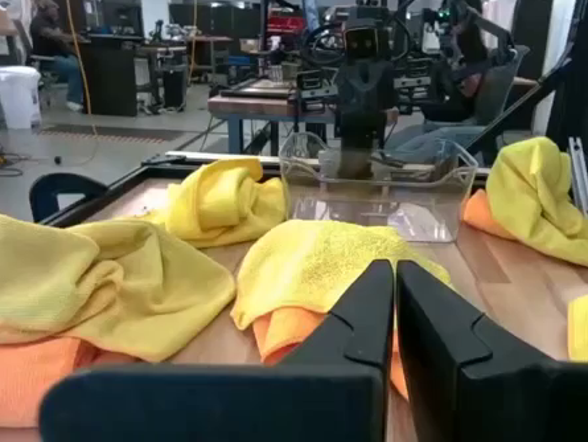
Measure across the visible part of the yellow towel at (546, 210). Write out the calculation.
Real size ~ 17.9 cm
Edge pixels: (504, 147), (582, 264)
Size in pixels = sqrt((582 - 504)**2 + (264 - 147)**2) = 141 px
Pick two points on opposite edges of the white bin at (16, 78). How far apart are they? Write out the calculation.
Real size ~ 52.1 cm
Edge pixels: (14, 66), (16, 127)
Size in pixels = sqrt((16 - 14)**2 + (127 - 66)**2) = 61 px
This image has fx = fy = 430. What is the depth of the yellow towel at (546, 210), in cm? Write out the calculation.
Distance from the camera = focal length * real size / size in pixels = 430 * 17.9 / 141 = 54.6 cm
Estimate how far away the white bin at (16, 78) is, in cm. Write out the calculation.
Distance from the camera = focal length * real size / size in pixels = 430 * 52.1 / 61 = 367.3 cm
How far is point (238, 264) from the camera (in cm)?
48.9
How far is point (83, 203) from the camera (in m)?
0.583
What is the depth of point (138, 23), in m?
4.119
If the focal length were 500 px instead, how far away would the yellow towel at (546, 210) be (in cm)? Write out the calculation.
Distance from the camera = focal length * real size / size in pixels = 500 * 17.9 / 141 = 63.5 cm
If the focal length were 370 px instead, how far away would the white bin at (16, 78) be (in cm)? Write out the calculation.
Distance from the camera = focal length * real size / size in pixels = 370 * 52.1 / 61 = 316.0 cm
